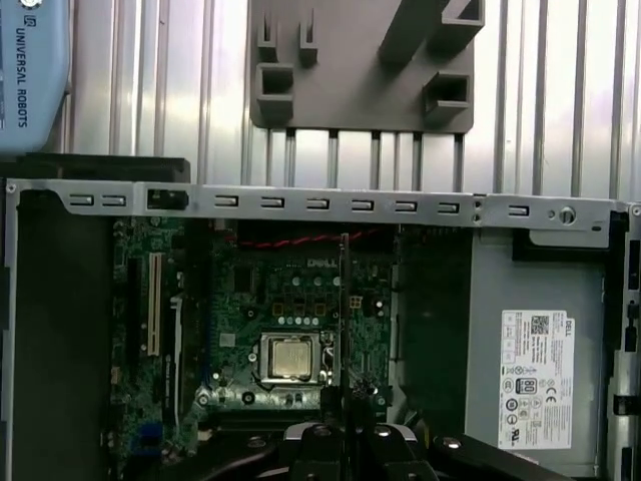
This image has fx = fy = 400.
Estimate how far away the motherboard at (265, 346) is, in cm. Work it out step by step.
Actual size ≈ 24.3 cm
Edge pixels: (112, 343), (388, 349)
Apparent size = √((388 − 112)² + (349 − 343)²) = 276 px
Distance from the camera = focal length × actual size / apparent size = 400 × 24.3 / 276 = 35.2 cm
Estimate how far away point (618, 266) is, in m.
0.212
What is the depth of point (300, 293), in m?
0.354
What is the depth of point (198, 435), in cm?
32.9
